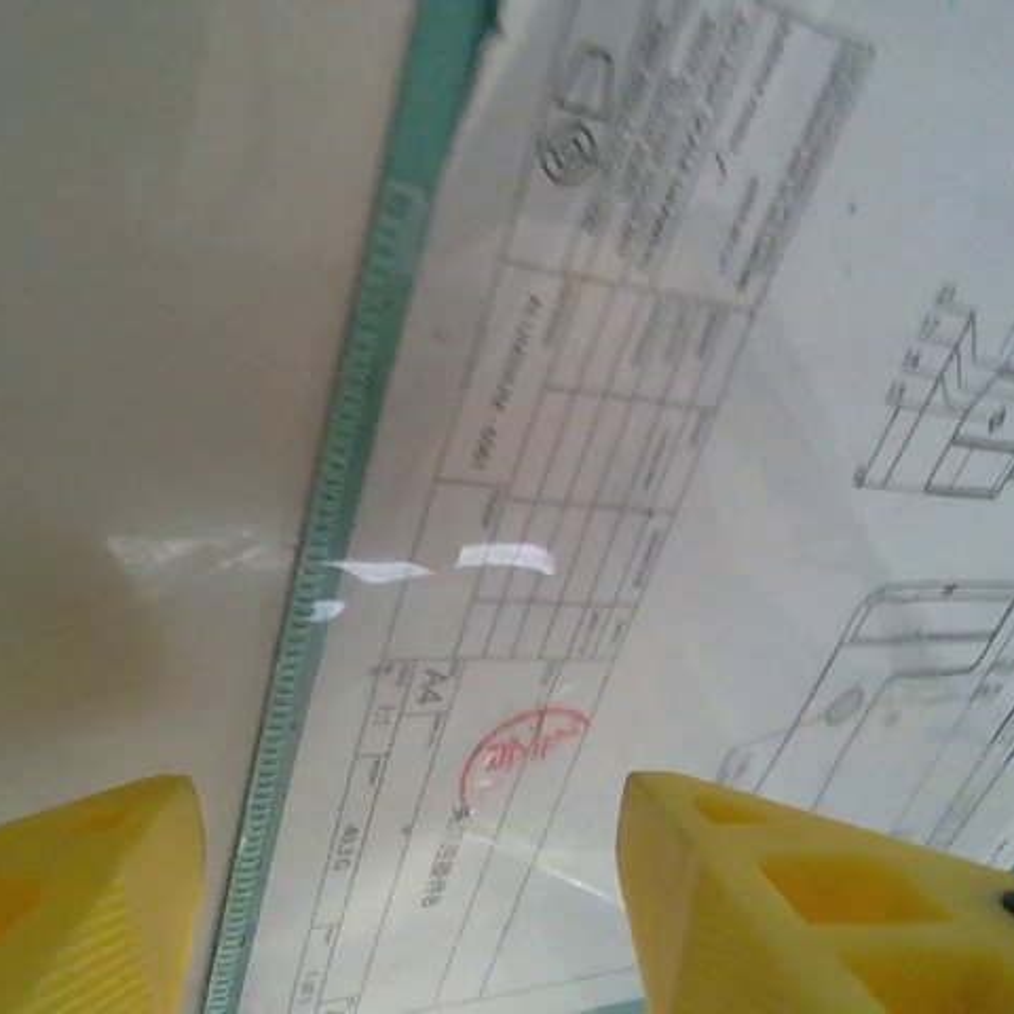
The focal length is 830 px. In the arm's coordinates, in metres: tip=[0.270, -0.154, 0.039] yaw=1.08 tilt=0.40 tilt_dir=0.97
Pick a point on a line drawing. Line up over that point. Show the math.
Line drawing: pixel (979, 423)
Spot straight below the gripper: (346, 696)
Gap right in the picture ≈ 0.107 m
Gap up in the picture ≈ 0.022 m
Picture right, in the arm's axes = (cos(yaw), sin(yaw)) = (cos(1.08), sin(1.08)) = (0.471, 0.882)
Picture up, in the arm's axes = (-sin(yaw), cos(yaw)) = (-0.882, 0.471)
Move = gap right × picture right + gap up × picture up = 0.107 × (0.471, 0.882) + 0.022 × (-0.882, 0.471) = (0.031, 0.105) m
Target = tip + move = (0.270, -0.154) + (0.031, 0.105) = (0.301, -0.049) m
Distance to move = √(0.031² + 0.105²) = 0.109 m
Lined up before moving (within 0.02 m)? 0.109 ≥ 0.02, so no
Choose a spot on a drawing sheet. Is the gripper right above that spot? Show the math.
Drawing sheet: pixel (717, 495)
Spot straight below the gripper: (346, 696)
Gap right in the picture ≈ 0.055 m
Gap up in the picture ≈ 0.019 m
Picture right, in the arm's axes = (cos(yaw), sin(yaw)) = (cos(1.08), sin(1.08)) = (0.471, 0.882)
Picture up, in the arm's axes = (-sin(yaw), cos(yaw)) = (-0.882, 0.471)
Move = gap right × picture right + gap up × picture up = 0.055 × (0.471, 0.882) + 0.019 × (-0.882, 0.471) = (0.009, 0.057) m
Target = tip + move = (0.270, -0.154) + (0.009, 0.057) = (0.279, -0.097) m
Distance to move = √(0.009² + 0.057²) = 0.058 m
Lined up (within 0.02 m)? 0.058 ≥ 0.02, so no
